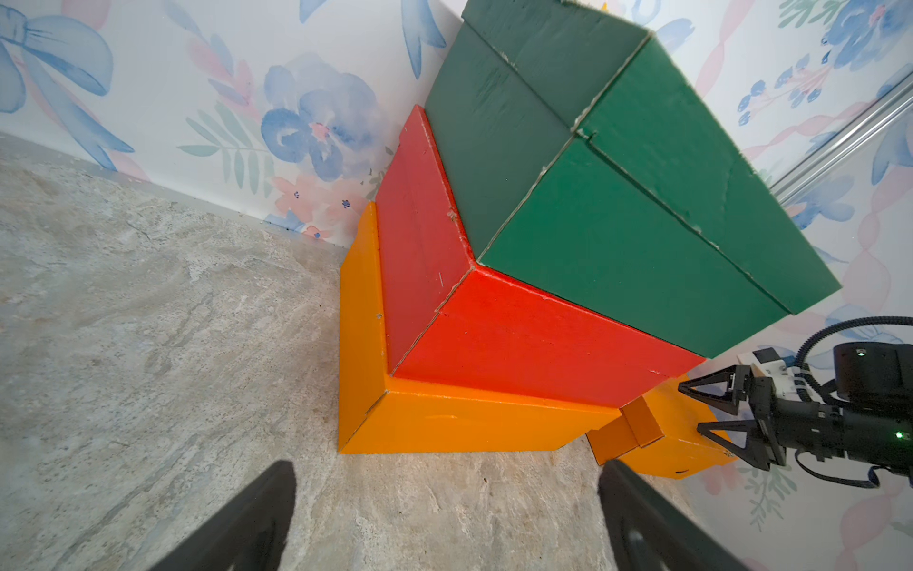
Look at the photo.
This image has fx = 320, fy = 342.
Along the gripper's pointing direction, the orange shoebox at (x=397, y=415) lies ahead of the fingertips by 137 mm.
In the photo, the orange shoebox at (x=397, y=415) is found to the left of the gripper.
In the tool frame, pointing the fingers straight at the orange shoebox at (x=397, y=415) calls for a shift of 45 mm to the left and 123 mm down.
